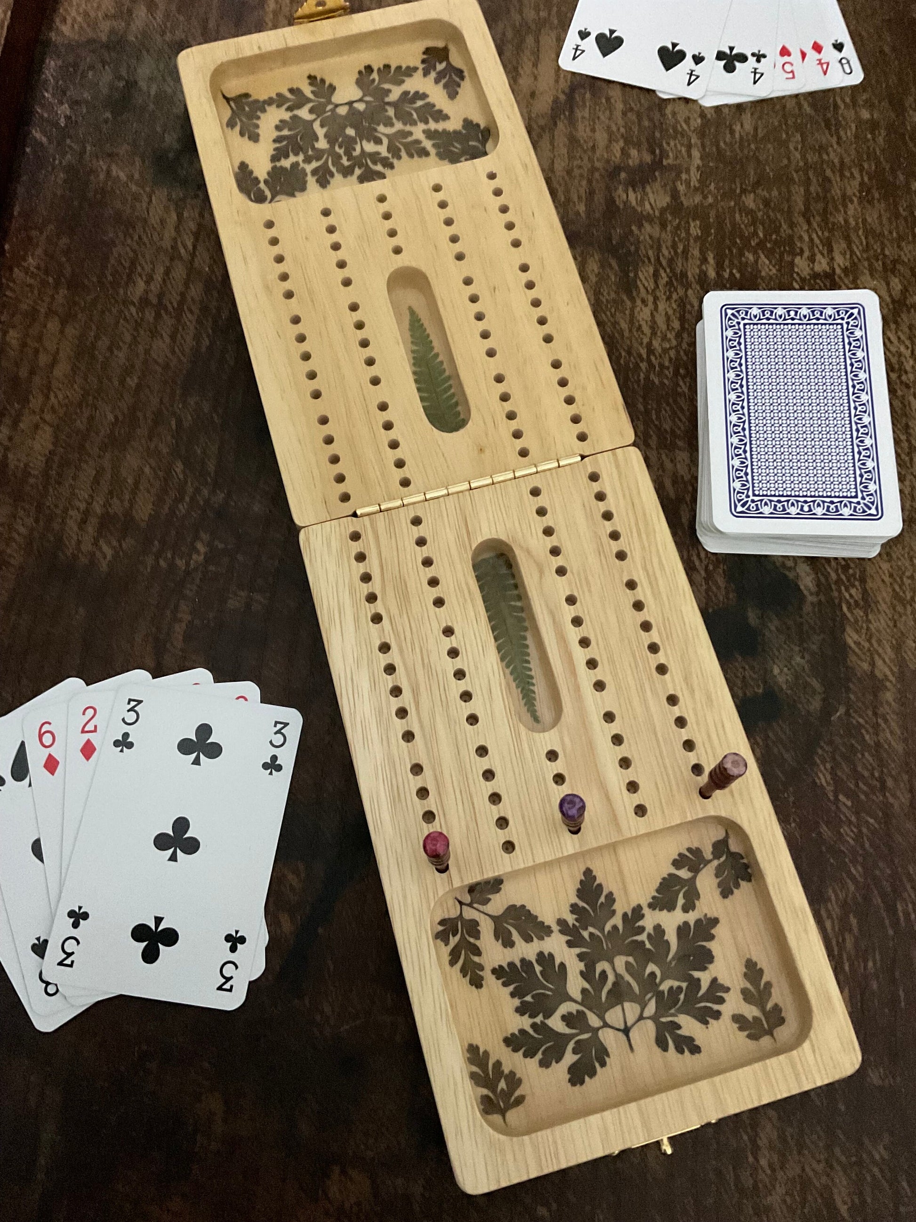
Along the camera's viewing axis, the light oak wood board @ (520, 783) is 34.3 cm out.
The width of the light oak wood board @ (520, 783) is 10.6 cm.
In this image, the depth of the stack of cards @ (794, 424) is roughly 39.6 cm.
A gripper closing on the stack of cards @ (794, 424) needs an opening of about 6.2 cm.
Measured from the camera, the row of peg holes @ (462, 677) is 35.3 cm away.
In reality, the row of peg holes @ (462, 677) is 0.4 cm wide.
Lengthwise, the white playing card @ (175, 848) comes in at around 9.3 cm.
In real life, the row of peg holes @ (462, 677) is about 10.1 cm long.
